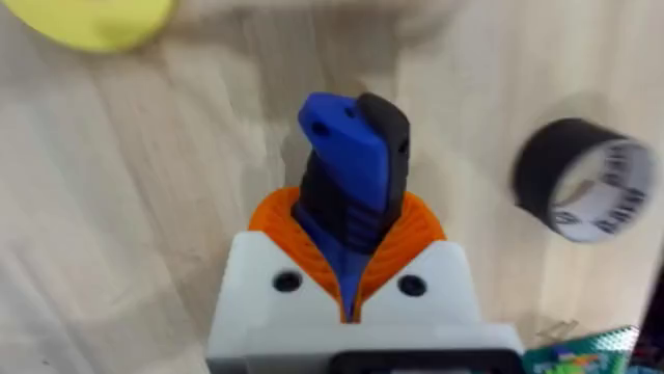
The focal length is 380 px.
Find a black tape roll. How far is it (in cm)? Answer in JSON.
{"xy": [586, 192], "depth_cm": 30.7}
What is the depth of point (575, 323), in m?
0.41
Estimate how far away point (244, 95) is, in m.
0.24
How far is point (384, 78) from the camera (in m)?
0.26
